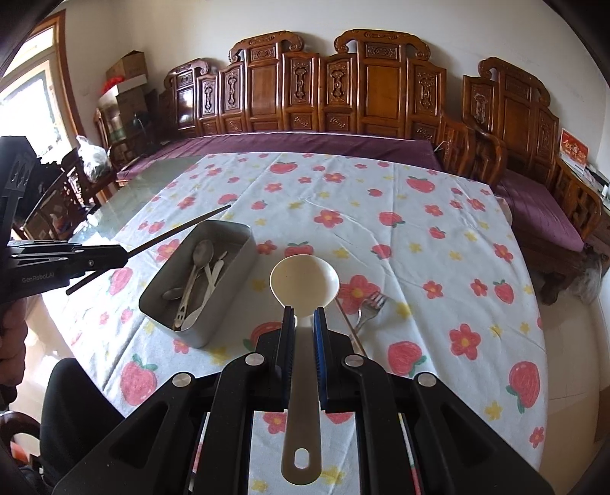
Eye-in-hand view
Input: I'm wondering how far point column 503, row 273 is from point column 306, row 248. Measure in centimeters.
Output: about 38.4 cm
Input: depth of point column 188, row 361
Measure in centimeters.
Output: about 27.8 cm
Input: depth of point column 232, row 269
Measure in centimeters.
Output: about 32.8 cm
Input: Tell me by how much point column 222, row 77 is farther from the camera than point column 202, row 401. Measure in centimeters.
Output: about 111.7 cm
